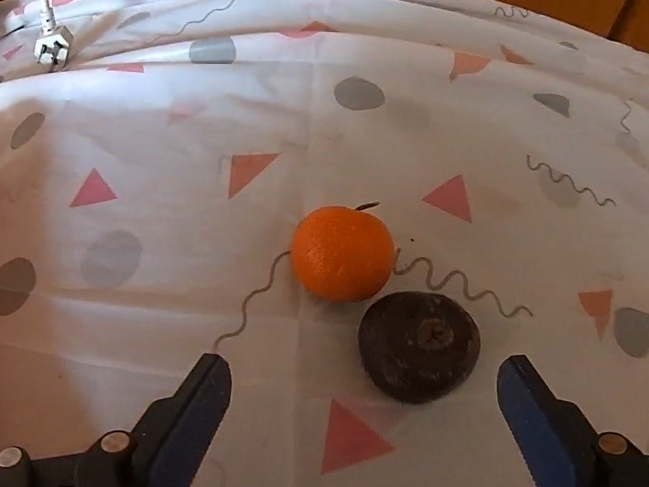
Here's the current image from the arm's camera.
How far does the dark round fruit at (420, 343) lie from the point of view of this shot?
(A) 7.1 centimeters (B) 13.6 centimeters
(B) 13.6 centimeters

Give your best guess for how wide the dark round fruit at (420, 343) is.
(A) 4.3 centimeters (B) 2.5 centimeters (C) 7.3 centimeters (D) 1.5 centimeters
(A) 4.3 centimeters

